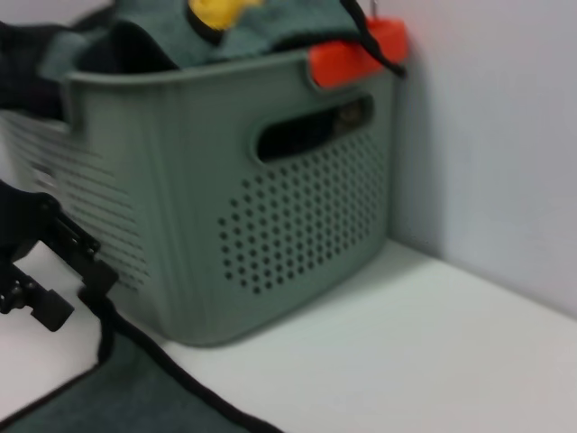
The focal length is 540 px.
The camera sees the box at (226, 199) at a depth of 35.7 cm.
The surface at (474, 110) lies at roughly 42.8 cm from the camera.
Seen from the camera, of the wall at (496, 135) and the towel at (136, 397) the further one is the wall.
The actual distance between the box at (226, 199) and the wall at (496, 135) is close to 21.5 cm.
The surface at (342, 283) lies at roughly 47.5 cm from the camera.
